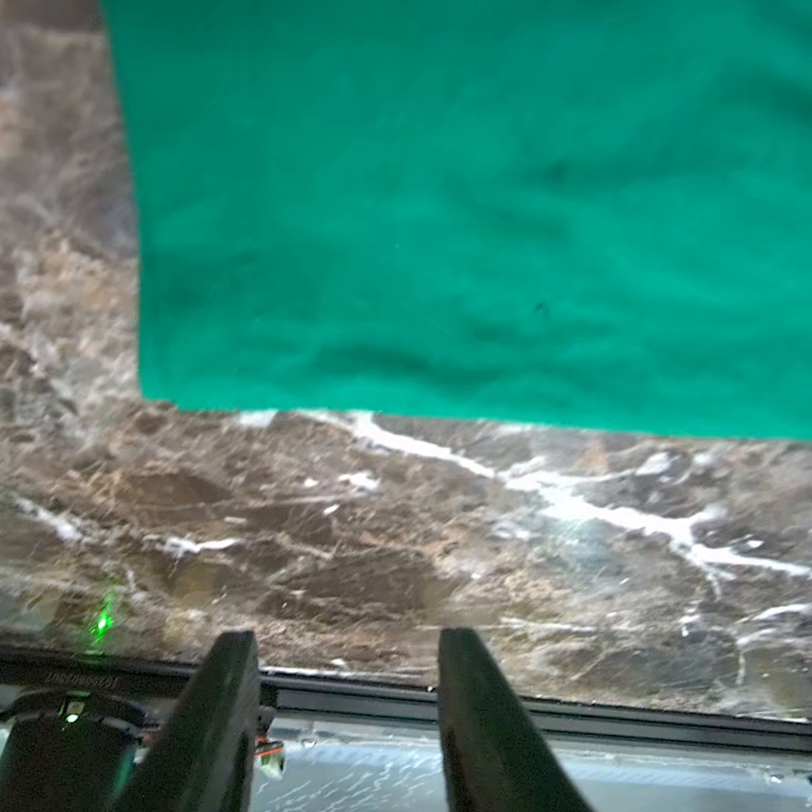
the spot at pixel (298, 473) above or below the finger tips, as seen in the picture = above
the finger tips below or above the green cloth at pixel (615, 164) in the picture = below
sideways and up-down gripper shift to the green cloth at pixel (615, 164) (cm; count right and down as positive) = 5.3, -7.5
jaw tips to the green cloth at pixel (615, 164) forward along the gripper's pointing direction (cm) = 4.5
